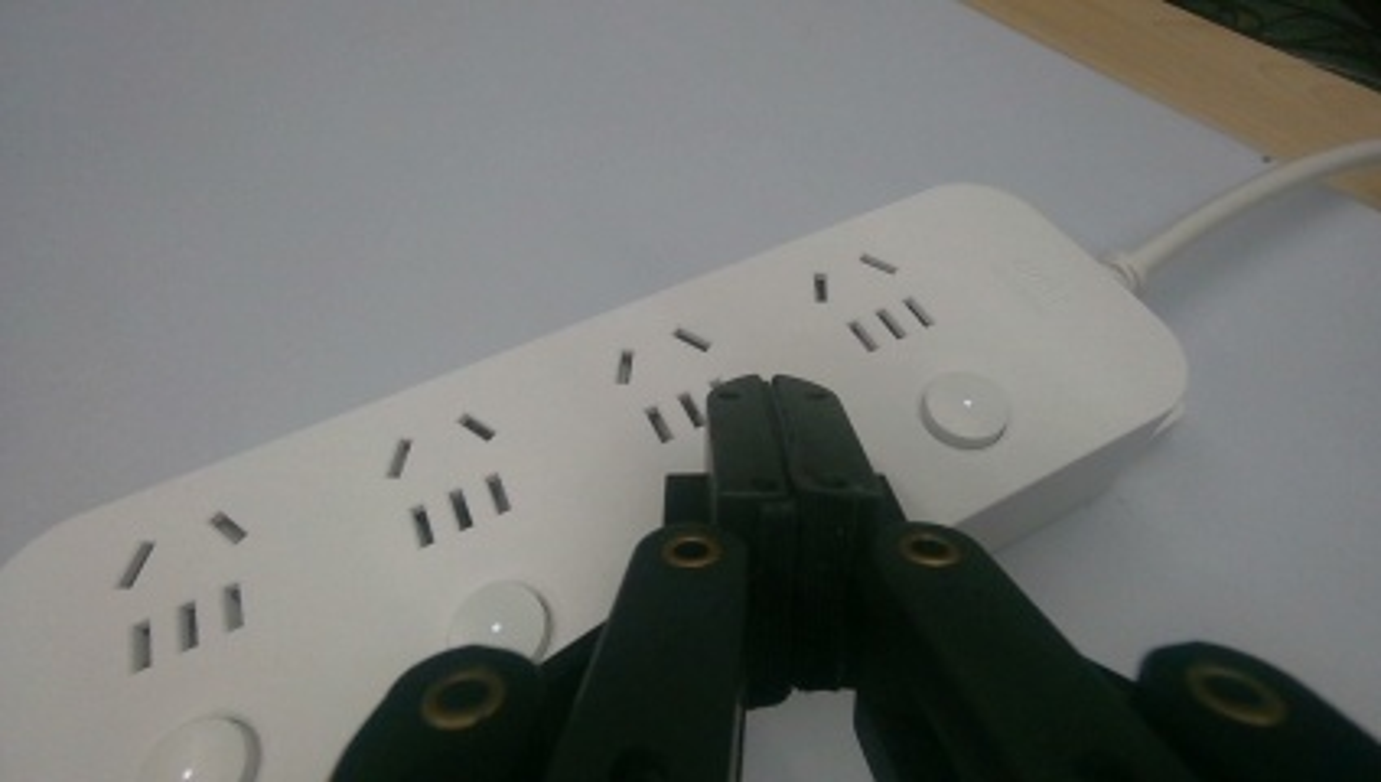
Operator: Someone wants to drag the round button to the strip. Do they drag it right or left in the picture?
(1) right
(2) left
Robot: (2) left
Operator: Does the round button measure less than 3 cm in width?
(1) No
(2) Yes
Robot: (2) Yes
